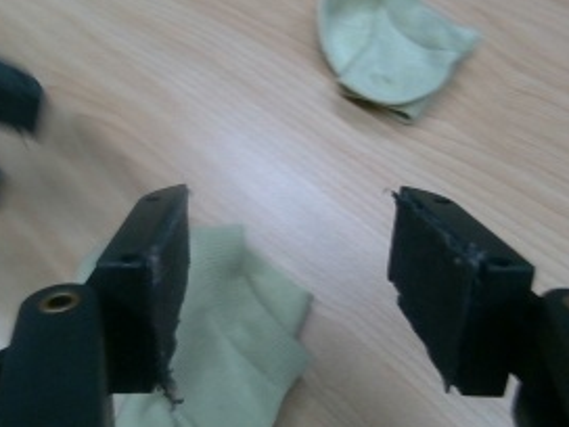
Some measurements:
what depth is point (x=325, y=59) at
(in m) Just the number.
0.260
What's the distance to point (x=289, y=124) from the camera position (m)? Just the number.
0.235
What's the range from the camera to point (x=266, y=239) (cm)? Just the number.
20.2
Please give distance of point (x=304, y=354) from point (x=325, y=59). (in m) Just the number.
0.166
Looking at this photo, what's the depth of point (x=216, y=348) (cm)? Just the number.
17.3
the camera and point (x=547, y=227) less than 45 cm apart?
Yep
